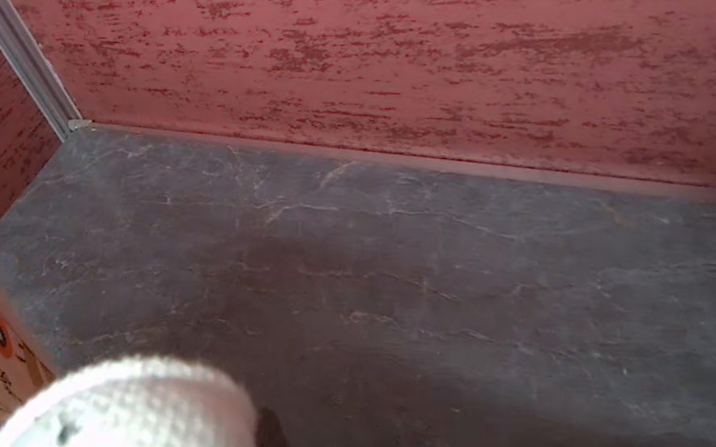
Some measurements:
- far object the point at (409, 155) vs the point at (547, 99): The point at (409, 155).
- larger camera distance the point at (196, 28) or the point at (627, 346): The point at (196, 28).
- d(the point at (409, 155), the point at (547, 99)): 5.4in.
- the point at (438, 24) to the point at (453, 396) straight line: 10.8in.
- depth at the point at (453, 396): 17.6in.
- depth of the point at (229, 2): 20.4in.
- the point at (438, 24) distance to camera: 18.9in.
